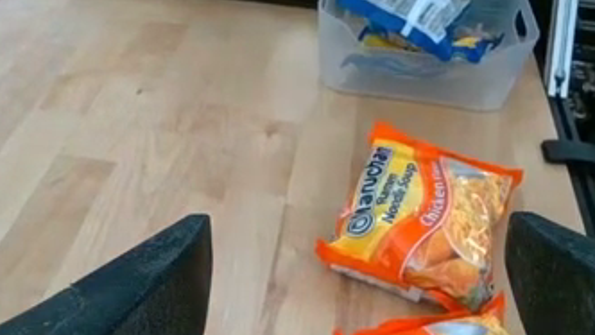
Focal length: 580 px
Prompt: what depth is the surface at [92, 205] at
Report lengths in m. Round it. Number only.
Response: 0.43

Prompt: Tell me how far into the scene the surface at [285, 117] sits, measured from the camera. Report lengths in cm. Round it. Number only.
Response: 52

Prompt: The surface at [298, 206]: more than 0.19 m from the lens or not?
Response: yes

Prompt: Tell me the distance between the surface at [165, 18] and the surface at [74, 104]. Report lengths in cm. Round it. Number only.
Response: 16

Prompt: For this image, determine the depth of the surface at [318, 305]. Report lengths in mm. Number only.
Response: 384

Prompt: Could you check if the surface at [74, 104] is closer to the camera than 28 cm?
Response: no

